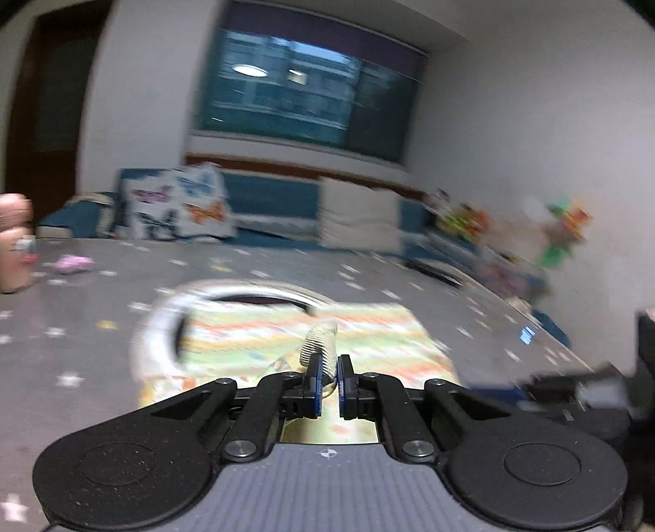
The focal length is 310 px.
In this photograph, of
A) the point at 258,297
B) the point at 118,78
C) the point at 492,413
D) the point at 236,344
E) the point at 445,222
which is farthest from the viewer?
the point at 445,222

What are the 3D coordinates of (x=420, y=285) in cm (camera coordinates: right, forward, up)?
(20.5, 67.3, 0.6)

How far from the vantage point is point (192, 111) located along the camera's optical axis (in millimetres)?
1834

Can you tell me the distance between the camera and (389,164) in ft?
9.283

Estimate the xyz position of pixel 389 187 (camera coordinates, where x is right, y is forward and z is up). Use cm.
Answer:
(52.4, 256.7, 89.3)

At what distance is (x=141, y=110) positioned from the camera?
1.471 meters

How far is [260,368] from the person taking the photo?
0.322 m

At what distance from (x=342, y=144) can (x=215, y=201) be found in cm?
164.0

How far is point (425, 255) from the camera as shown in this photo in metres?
2.161

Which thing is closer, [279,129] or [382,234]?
[382,234]

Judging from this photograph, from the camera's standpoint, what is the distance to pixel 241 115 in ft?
7.702

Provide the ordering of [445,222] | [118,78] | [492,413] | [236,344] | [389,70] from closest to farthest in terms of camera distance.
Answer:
[492,413]
[236,344]
[118,78]
[445,222]
[389,70]

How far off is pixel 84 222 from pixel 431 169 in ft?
8.862

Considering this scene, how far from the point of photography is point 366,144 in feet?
9.226

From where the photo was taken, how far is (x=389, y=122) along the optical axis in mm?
2767

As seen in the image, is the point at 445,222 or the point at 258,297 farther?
the point at 445,222

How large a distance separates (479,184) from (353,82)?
1587 mm

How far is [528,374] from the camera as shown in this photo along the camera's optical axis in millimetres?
397

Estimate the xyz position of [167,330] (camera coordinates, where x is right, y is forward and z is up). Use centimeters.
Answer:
(-20.7, 34.5, -5.4)

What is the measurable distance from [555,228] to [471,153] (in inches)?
42.06

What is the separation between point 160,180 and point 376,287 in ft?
4.977

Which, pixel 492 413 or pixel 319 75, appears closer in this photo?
pixel 492 413

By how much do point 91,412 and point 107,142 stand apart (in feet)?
6.936
